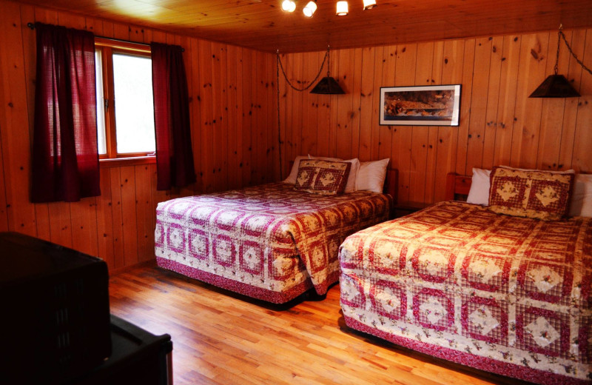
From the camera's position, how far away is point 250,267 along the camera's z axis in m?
3.20

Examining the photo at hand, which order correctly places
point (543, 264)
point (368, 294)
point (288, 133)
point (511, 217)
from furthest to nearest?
point (288, 133), point (511, 217), point (368, 294), point (543, 264)

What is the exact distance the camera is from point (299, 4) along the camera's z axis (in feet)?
9.57

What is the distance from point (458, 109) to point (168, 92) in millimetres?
2670

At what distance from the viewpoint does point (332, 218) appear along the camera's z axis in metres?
3.39

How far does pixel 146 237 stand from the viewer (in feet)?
13.3

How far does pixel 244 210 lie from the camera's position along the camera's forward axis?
3.42 meters

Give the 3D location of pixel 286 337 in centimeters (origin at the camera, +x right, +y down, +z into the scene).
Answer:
(-6, 91, 275)

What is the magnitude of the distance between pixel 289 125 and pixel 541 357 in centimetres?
371

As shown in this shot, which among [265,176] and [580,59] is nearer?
[580,59]

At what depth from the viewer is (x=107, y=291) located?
92 centimetres

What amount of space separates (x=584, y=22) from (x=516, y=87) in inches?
26.7

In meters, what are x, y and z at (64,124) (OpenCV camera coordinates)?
(-1.71, -0.50, 3.23)

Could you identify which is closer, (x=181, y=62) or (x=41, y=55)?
(x=41, y=55)

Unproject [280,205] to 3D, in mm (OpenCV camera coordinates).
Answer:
(-126, 108, 3633)

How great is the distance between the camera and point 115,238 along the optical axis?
3.78 meters

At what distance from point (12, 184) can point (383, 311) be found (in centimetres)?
269

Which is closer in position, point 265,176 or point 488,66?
point 488,66

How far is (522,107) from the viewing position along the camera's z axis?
379 centimetres

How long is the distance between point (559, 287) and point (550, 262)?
15 cm

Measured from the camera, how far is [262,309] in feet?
10.5

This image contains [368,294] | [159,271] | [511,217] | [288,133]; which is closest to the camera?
[368,294]

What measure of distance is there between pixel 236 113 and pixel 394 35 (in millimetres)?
1861
